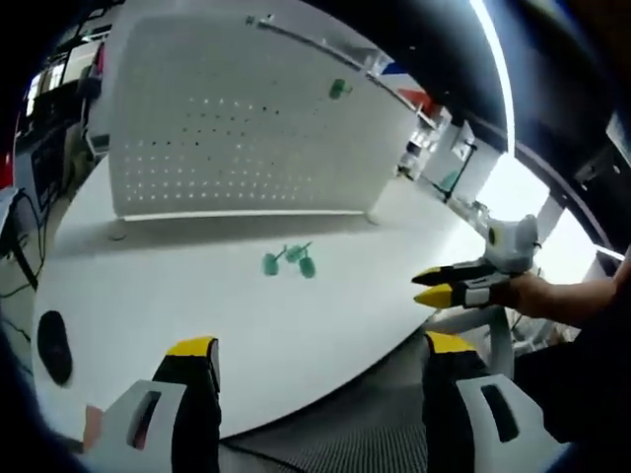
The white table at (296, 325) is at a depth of eleven inches.
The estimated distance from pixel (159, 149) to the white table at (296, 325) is fourteen inches.
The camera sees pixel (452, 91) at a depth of one hundred six inches.
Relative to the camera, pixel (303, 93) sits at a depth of twelve inches.
